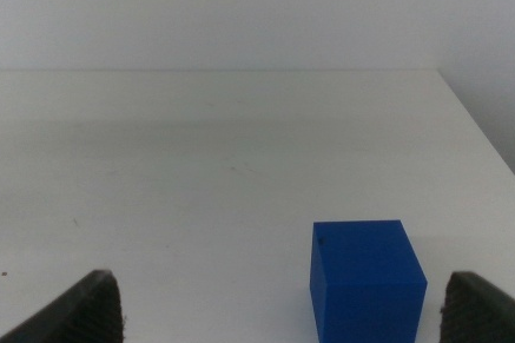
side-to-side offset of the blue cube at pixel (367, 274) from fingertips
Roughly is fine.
5 centimetres to the right, roughly.

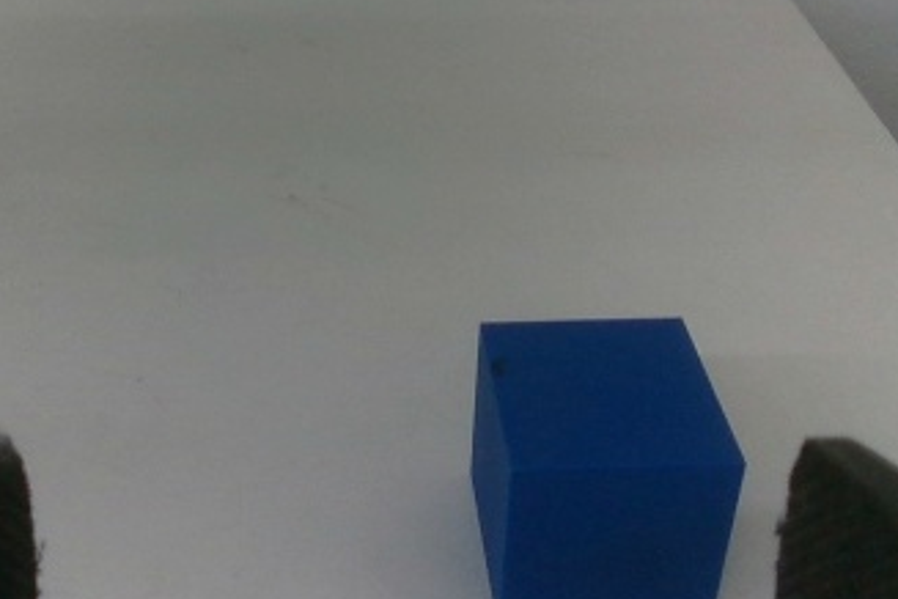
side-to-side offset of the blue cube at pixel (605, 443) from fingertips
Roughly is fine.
5 centimetres to the right, roughly.

